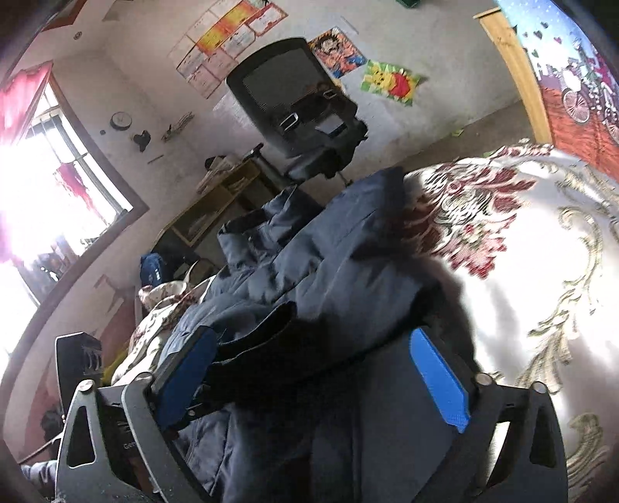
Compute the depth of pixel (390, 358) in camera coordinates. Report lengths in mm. 137 mm, roughly.
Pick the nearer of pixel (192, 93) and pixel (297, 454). Pixel (297, 454) is nearer.
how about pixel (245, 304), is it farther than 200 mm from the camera Yes
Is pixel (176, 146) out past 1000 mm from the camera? Yes
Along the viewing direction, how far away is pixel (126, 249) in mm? About 1013 mm.
